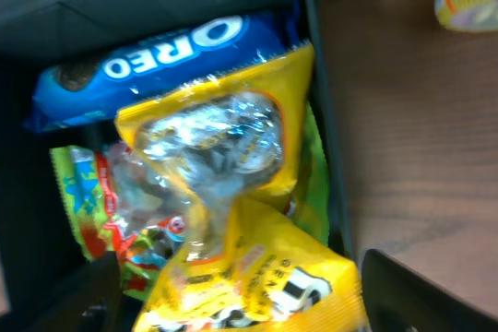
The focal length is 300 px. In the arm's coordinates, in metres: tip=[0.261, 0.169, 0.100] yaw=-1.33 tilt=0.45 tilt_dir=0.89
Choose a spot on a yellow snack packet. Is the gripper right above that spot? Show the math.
Yellow snack packet: pixel (279, 285)
Going straight down, the gripper lands at: (267, 229)
Gap right in the image ≈ 0.008 m
Gap up in the image ≈ -0.022 m
Image right, in the arm's axes = (cos(yaw), sin(yaw)) = (cos(-1.33), sin(-1.33)) = (0.238, -0.971)
Image up, in the arm's axes = (-sin(yaw), cos(yaw)) = (0.971, 0.238)
Move = gap right × image right + gap up × image up = 0.008 × (0.238, -0.971) + (-0.022) × (0.971, 0.238) = (-0.019, -0.013) m
New position = tip + move = (0.261, 0.169) + (-0.019, -0.013) = (0.242, 0.156) m
Distance to move = √((-0.019)² + (-0.013)²) = 0.023 m
Lined up (within 0.02 m)? 0.023 ≥ 0.02, so no
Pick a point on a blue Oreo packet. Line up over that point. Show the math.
Blue Oreo packet: pixel (90, 87)
Going straight down, the gripper lands at: (267, 229)
Gap right in the image ≈ -0.114 m
Gap up in the image ≈ 0.075 m
Image right, in the arm's axes = (cos(yaw), sin(yaw)) = (cos(-1.33), sin(-1.33)) = (0.238, -0.971)
Image up, in the arm's axes = (-sin(yaw), cos(yaw)) = (0.971, 0.238)
Move = gap right × image right + gap up × image up = -0.114 × (0.238, -0.971) + 0.075 × (0.971, 0.238) = (0.046, 0.129) m
New position = tip + move = (0.261, 0.169) + (0.046, 0.129) = (0.307, 0.298) m
Distance to move = √(0.046² + 0.129²) = 0.137 m
Lined up before moving (within 0.02 m)? 0.137 ≥ 0.02, so no
